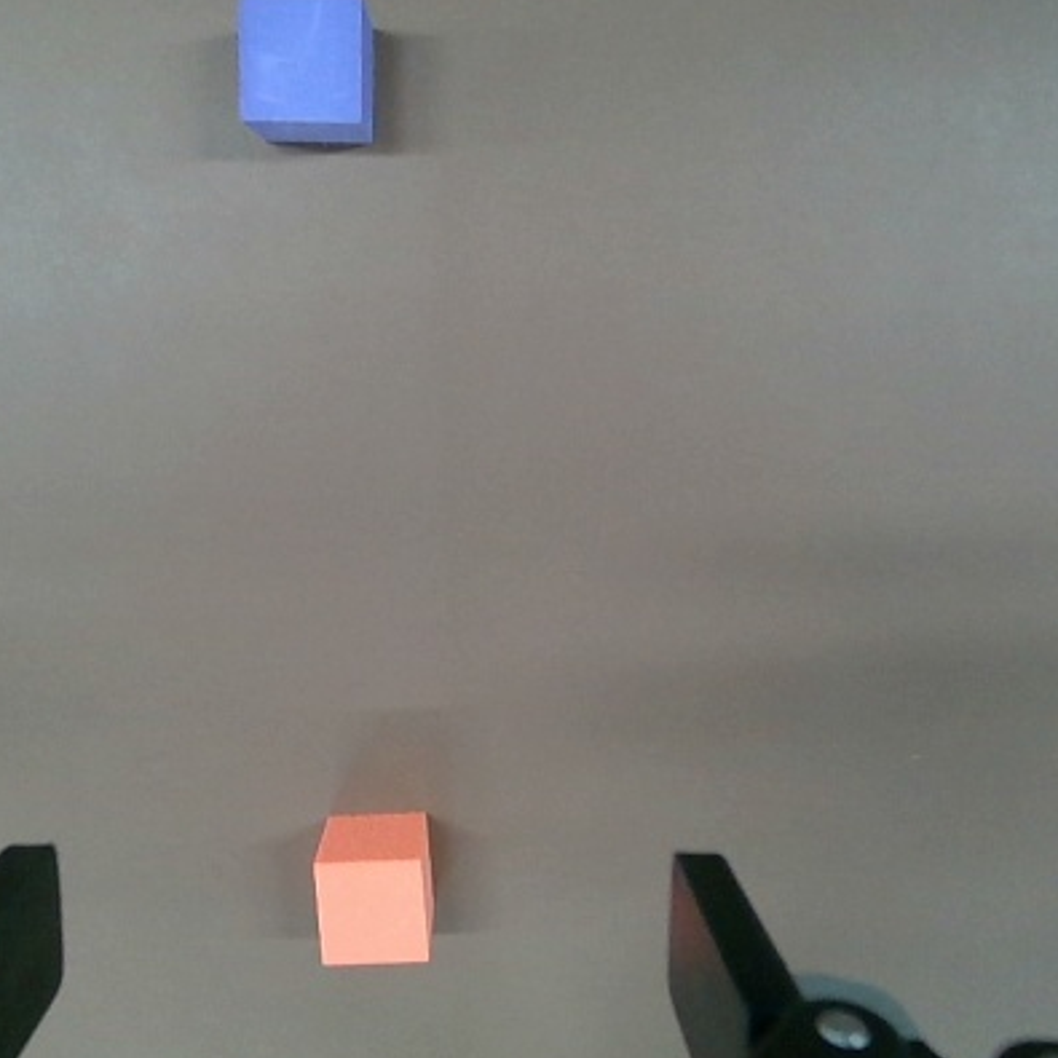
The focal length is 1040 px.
Of the two upright gridlines in a rule-of-thirds overlay, which one, left or right, is closer to the blue block at 304,36? Answer: Left.
Calling sorted(objects, key=lambda o: o.y) on pixel coordinates with y pointing down, which is first, the orange block at 373,858 or the blue block at 304,36? Answer: The blue block.
